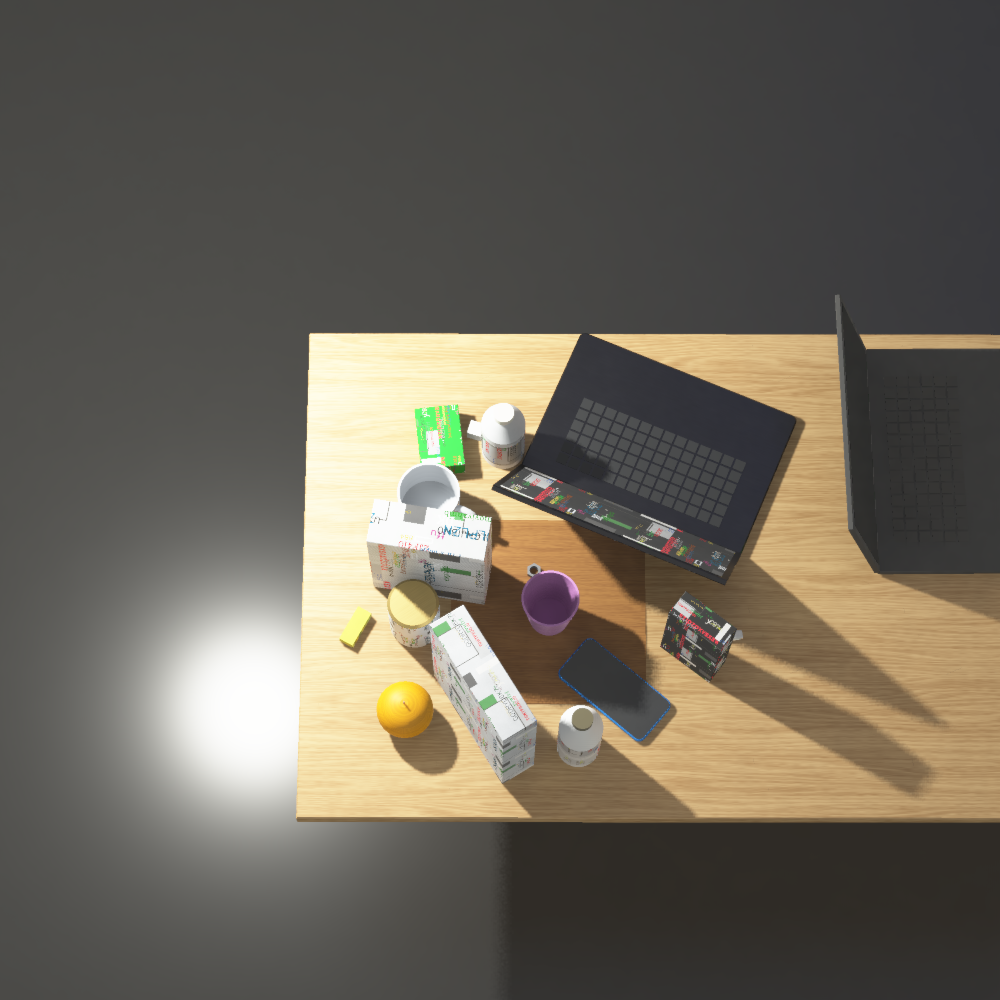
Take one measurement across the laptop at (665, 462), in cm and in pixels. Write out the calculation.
Actual size ≈ 35.2 cm
Endpoints: (545, 413), (762, 502)
Apparent size = √((762 − 545)² + (502 − 413)²) = 235 px
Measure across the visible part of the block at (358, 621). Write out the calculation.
Actual size ≈ 5.6 cm
Endpoints: (346, 643), (365, 610)
Apparent size = √((365 − 346)² + (643 − 610)²) = 38 px
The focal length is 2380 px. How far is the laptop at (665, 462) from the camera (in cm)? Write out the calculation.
Distance = focal length × actual size / apparent size = 2380 × 35.2 / 235 = 356.5 cm
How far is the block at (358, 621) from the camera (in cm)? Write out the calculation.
Distance = focal length × actual size / apparent size = 2380 × 5.6 / 38 = 350.7 cm
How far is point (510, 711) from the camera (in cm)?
316.0
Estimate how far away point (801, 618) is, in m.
3.491
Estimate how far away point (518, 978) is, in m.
4.101
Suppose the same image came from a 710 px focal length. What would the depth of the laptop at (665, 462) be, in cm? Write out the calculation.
Distance = focal length × actual size / apparent size = 710 × 35.2 / 235 = 106.3 cm
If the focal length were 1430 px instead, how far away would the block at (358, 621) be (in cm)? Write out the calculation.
Distance = focal length × actual size / apparent size = 1430 × 5.6 / 38 = 210.7 cm
